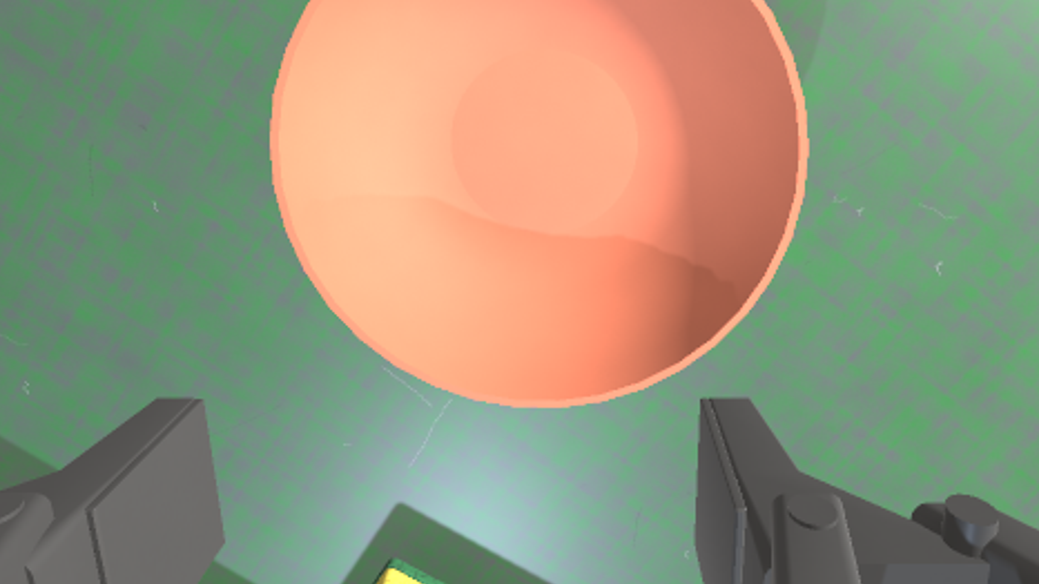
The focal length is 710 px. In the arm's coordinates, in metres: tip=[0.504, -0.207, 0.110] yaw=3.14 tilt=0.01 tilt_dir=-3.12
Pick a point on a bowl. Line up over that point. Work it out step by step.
Bowl: pixel (538, 143)
Spot straight below the gripper: (535, 166)
Offset right in the picture ≈ 0.001 m
Offset up in the picture ≈ 0.009 m
Picture right, in the arm's axes = (cos(yaw), sin(yaw)) = (cos(3.14), sin(3.14)) = (-1.000, 0.002)
Picture up, in the arm's axes = (-sin(yaw), cos(yaw)) = (-0.002, -1.000)
Move = offset right × picture right + offset up × picture up = 0.001 × (-1.000, 0.002) + 0.009 × (-0.002, -1.000) = (-0.001, -0.009) m
New position = tip + move = (0.504, -0.207) + (-0.001, -0.009) = (0.503, -0.216) m
Length of the move = √((-0.001)² + (-0.009)²) = 0.009 m
Lined up before the move (within 0.02 m)? 0.009 < 0.02, so yes
